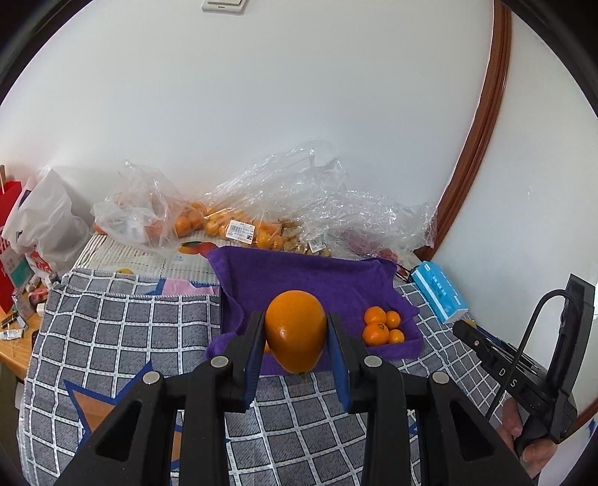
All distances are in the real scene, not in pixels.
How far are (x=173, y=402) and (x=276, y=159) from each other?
413mm

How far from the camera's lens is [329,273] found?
44.9cm

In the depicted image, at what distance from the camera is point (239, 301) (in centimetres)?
33.2

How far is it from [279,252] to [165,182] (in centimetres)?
23.4

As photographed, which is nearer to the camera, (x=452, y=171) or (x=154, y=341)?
(x=154, y=341)

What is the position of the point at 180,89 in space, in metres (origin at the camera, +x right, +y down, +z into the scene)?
(-0.226, -0.337, 0.316)

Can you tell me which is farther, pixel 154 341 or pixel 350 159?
pixel 350 159

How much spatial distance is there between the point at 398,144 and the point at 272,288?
488 millimetres

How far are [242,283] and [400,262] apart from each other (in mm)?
421

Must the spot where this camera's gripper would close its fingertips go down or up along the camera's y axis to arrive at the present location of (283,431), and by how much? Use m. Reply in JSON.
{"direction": "down", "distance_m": 0.155}

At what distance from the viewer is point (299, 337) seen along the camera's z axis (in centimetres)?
9.9

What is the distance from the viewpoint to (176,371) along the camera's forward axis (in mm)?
216

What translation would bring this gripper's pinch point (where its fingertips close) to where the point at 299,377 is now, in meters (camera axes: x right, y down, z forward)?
(0.006, 0.116, 0.136)

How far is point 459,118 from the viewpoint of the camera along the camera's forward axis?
47.3cm

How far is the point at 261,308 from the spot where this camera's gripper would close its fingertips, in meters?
0.216

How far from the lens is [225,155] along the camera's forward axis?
1.426 ft

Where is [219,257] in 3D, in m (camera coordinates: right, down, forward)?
(-0.118, -0.003, 0.349)

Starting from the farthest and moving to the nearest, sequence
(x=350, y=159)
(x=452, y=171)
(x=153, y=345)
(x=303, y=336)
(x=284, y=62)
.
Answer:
(x=452, y=171), (x=350, y=159), (x=284, y=62), (x=153, y=345), (x=303, y=336)

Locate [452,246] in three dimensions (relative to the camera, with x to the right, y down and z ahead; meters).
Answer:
(0.538, -0.044, 0.652)

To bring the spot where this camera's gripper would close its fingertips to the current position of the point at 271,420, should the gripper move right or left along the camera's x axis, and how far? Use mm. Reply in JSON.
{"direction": "left", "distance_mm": 26}

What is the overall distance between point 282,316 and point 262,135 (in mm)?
439

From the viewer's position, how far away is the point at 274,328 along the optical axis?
0.101 meters

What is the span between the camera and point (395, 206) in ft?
1.252

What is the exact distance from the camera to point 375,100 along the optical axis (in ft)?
1.382

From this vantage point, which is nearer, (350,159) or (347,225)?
(347,225)

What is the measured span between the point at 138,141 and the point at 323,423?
590mm

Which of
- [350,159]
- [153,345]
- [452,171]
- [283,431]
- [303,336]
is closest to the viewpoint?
[303,336]
